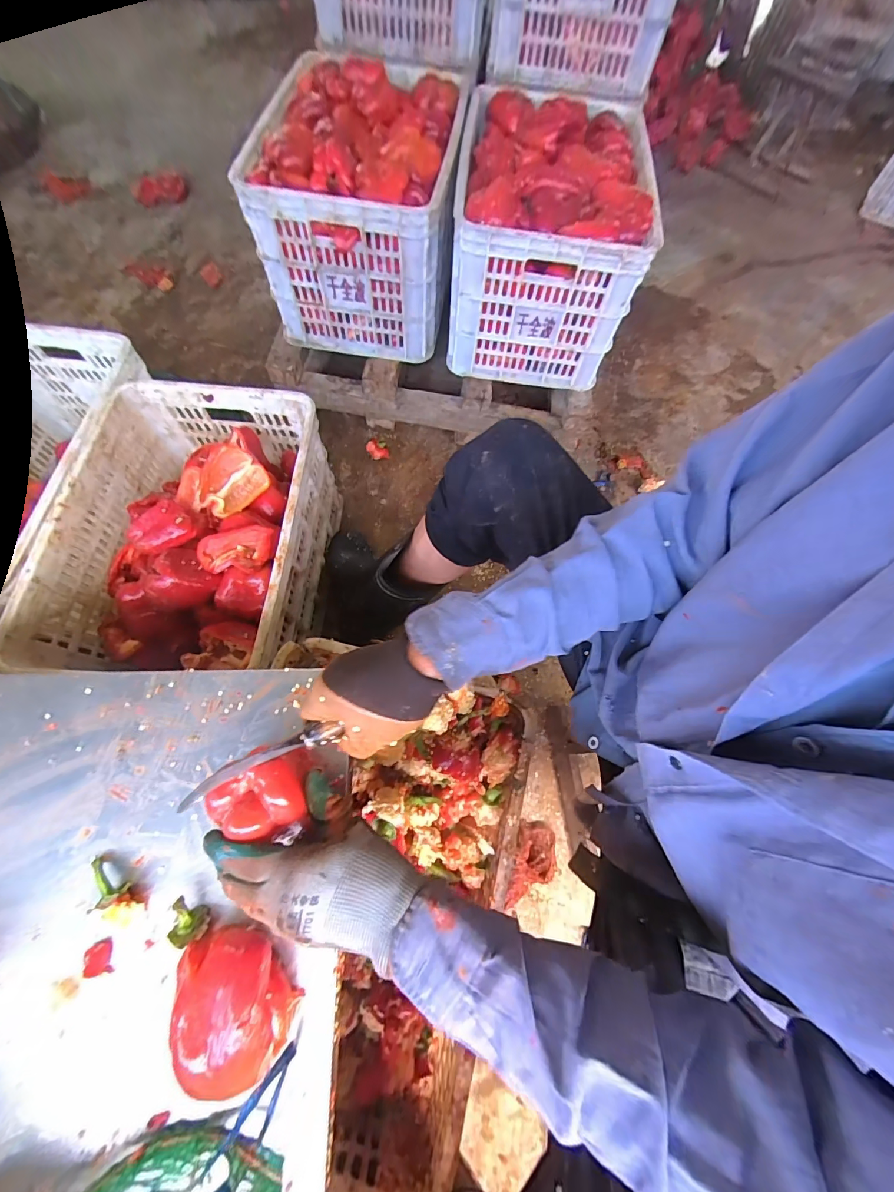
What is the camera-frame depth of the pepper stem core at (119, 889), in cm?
35.9
